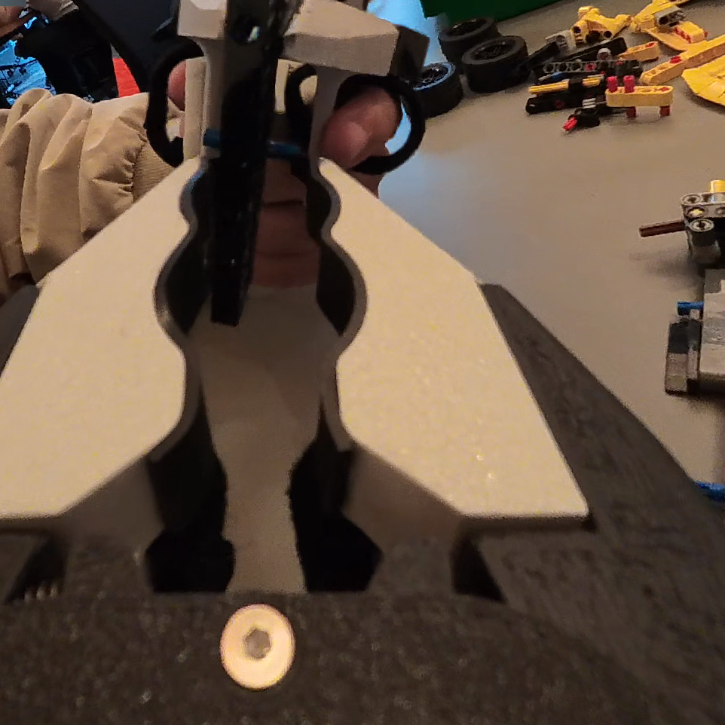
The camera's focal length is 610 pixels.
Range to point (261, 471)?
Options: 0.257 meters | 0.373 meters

0.257 meters

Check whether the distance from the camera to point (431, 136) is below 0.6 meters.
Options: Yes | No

Yes

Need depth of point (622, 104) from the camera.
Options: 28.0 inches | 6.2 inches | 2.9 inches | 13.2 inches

13.2 inches

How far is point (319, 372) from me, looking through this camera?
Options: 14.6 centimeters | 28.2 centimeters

28.2 centimeters

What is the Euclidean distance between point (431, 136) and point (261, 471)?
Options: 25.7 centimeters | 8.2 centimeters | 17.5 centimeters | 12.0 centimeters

25.7 centimeters

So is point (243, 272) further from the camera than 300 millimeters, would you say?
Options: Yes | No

No

